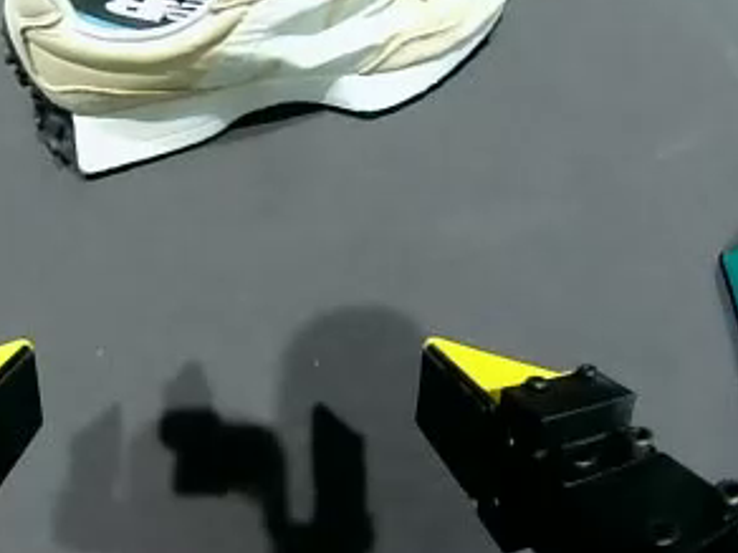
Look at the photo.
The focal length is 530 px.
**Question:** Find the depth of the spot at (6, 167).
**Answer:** About 23.5 cm.

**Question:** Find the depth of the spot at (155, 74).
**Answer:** About 19.6 cm.

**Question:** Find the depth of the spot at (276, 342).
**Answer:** About 24.1 cm.

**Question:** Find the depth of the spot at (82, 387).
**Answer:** About 21.8 cm.

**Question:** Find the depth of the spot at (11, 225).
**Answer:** About 22.8 cm.

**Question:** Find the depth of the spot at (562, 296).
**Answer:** About 27.2 cm.

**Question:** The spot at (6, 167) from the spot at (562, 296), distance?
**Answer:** About 30.5 cm.

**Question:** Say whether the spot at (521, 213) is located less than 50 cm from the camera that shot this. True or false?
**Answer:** True.

